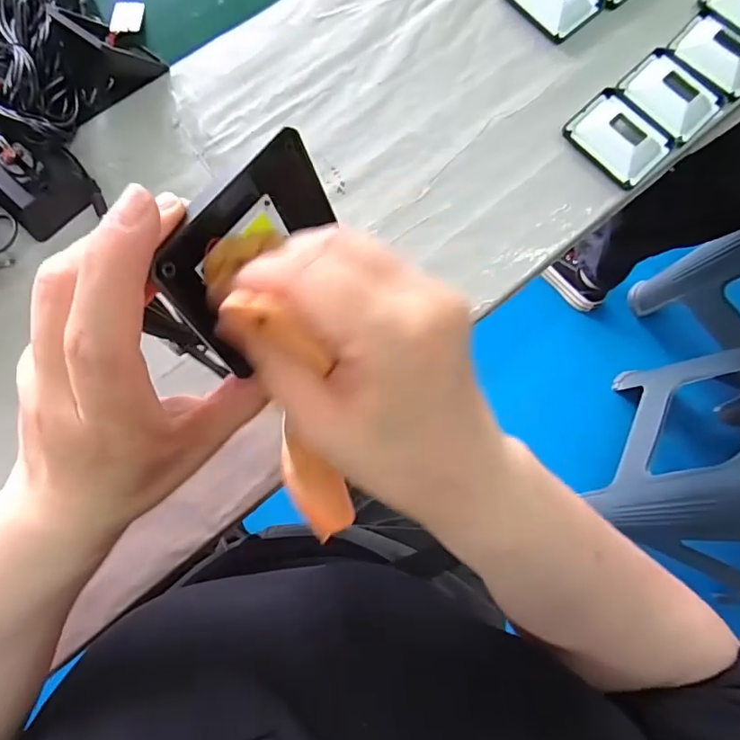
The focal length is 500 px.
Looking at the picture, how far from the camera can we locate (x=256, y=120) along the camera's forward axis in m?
0.43

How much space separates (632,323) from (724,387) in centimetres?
23.5

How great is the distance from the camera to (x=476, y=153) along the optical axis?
45.1 centimetres

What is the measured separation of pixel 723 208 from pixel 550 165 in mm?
717

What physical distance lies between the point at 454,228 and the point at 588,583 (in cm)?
29.5

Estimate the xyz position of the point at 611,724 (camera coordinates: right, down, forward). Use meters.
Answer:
(0.090, 0.134, 0.193)

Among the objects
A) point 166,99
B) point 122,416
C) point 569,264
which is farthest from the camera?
point 569,264

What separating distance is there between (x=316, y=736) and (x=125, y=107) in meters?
0.48

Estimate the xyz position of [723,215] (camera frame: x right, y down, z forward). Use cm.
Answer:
(63.2, -27.7, 98.1)

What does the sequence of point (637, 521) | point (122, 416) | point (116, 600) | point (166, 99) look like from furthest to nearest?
point (637, 521) → point (166, 99) → point (116, 600) → point (122, 416)

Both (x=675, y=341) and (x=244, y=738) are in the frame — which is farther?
(x=675, y=341)

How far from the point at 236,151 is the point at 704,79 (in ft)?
1.39

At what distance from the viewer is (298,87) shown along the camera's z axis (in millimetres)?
446

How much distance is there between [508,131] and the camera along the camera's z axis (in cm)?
46.0

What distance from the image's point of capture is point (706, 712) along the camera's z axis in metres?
0.22

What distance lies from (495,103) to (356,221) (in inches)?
6.81

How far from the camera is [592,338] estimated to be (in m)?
1.30

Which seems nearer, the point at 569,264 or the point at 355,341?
the point at 355,341

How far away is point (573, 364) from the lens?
1348 mm

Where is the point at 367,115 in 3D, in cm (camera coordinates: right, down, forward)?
(-0.5, -22.0, 45.0)

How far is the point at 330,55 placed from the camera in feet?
1.50

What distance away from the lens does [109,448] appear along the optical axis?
5.93 inches

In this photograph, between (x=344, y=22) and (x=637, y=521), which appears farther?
(x=637, y=521)
